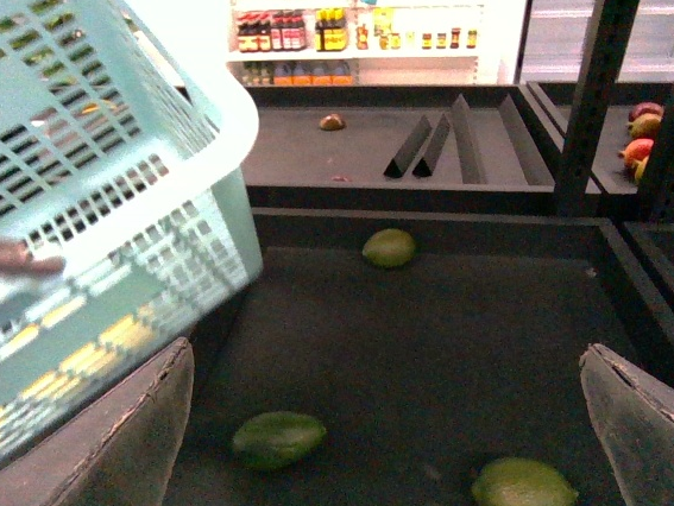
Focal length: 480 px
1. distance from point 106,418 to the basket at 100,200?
43.7 centimeters.
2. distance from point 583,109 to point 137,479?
81.4 centimeters.
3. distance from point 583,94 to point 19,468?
81.8 centimeters.
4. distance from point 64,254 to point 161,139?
27.4 centimeters.
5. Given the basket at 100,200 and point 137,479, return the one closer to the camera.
Point 137,479.
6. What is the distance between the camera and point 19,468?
6.5 centimeters.
